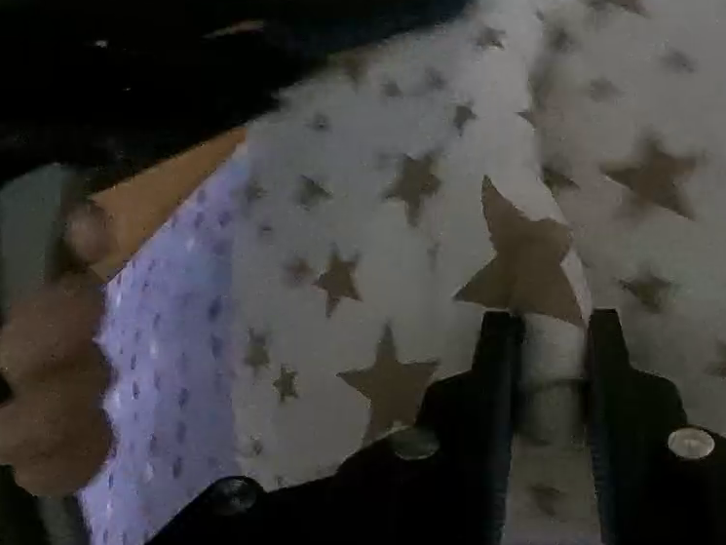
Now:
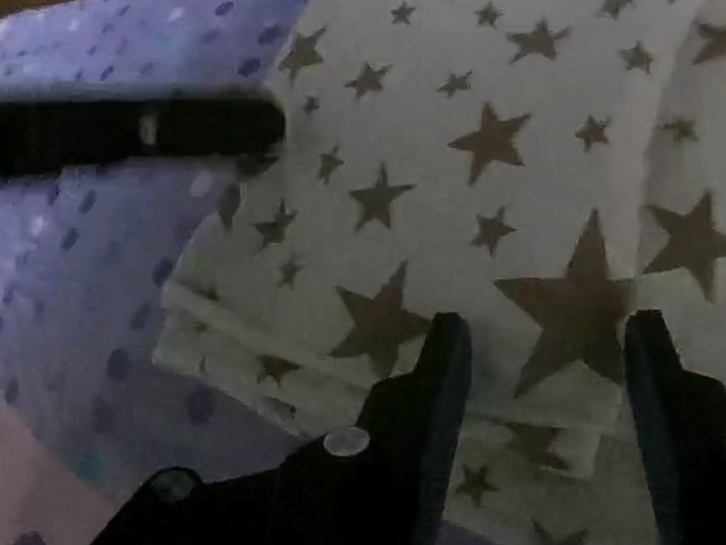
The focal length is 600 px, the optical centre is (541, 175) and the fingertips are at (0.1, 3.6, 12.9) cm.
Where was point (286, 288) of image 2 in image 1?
[290, 400]
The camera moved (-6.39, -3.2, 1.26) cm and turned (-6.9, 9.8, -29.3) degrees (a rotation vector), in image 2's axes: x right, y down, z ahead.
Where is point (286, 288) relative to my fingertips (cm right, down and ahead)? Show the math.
In image 1: (290, 400)
Lens distortion: too large to triangulate
Depth ≈ 14.5 cm
Right of the camera ≈ -6.7 cm
Down from the camera ≈ 2.9 cm
From the fingertips = (right, down, depth) − fingertips = (-6.7, 2.9, 14.5) − (0.1, 3.6, 12.9) = (-6.8, -0.7, 1.6) cm
Between the fingers? no
